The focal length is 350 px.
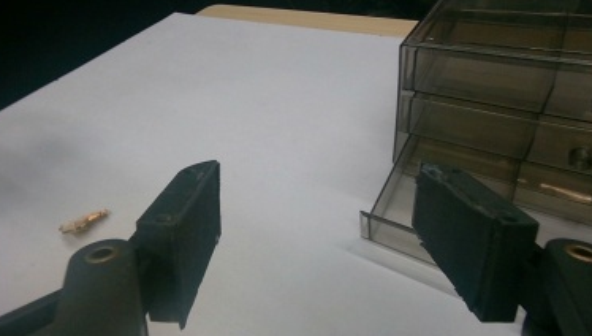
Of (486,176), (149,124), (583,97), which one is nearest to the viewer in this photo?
(583,97)

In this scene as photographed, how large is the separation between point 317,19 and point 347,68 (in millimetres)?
176

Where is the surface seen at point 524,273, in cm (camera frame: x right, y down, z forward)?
(4.5, 2.1, 6.8)

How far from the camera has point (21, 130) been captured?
0.404 m

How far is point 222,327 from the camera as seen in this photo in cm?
20.5

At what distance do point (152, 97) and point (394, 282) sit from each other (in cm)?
34.7

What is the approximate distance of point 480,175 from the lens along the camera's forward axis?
0.248m

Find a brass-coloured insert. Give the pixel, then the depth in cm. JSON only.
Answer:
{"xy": [100, 255], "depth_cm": 6.4}

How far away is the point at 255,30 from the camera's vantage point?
1.669 ft

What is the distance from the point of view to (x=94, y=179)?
1.046 ft

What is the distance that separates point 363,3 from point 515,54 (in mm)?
1735

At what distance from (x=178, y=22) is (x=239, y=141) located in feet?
1.224

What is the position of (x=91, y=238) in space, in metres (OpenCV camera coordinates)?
(-0.164, 0.056, 0.269)

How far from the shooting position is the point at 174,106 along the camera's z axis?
1.281ft

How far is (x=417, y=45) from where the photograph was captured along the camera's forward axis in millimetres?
204

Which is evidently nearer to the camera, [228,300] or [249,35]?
[228,300]

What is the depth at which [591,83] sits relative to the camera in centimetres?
17.1

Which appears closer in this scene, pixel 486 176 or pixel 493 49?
pixel 493 49
